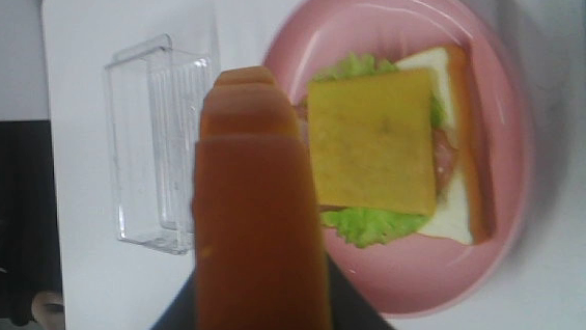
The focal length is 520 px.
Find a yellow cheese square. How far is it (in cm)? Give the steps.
Position in the image: (370, 127)
Opposite edges: (369, 76), (373, 207)
Size in pixels = sqrt((373 - 369)^2 + (207 - 76)^2) = 131 px
Actual size ≈ 7.9 cm
Distance from the camera = focal length * actual size / size in pixels = 520 * 7.9 / 131 = 31.4 cm
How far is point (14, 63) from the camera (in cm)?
79.0
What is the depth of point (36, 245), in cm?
121.1
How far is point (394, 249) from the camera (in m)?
0.337
